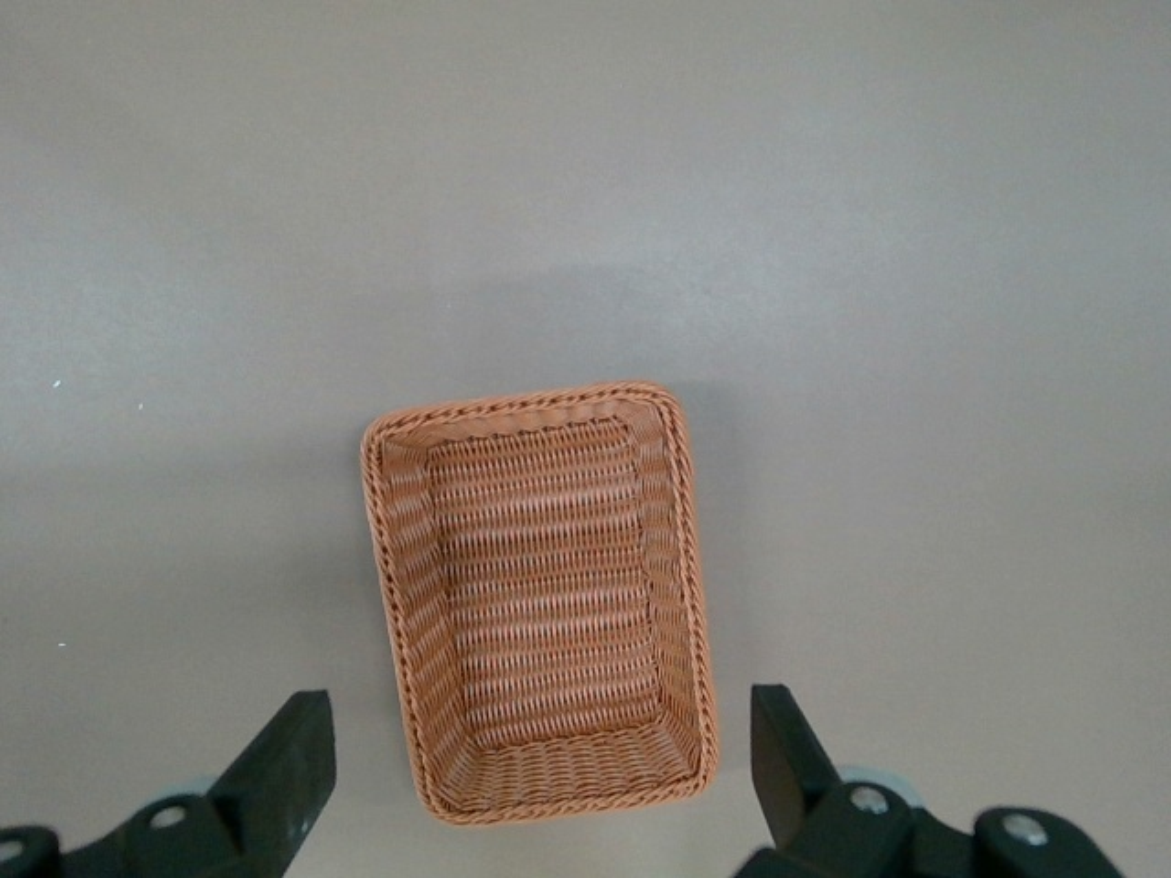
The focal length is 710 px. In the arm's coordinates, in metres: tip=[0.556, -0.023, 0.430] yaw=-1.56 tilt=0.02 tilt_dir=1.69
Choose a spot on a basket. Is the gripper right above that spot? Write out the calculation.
Basket: at (535, 516)
Going straight down, the gripper lands at: (582, 454)
Offset right in the image: about -0.040 m
Offset up in the image: about -0.052 m
Image right, in the arm's axes = (cos(yaw), sin(yaw)) = (cos(-1.56), sin(-1.56)) = (0.011, -1.000)
Image up, in the arm's axes = (-sin(yaw), cos(yaw)) = (1.000, 0.011)
Move = offset right * image right + offset up * image up = -0.040 * (0.011, -1.000) + (-0.052) * (1.000, 0.011) = (-0.052, 0.039) m
Target = tip + move = (0.556, -0.023) + (-0.052, 0.039) = (0.504, 0.016) m
Distance to move = sqrt((-0.052)^2 + 0.039^2) = 0.065 m
Lined up (within 0.02 m)? 0.065 >= 0.02, so no
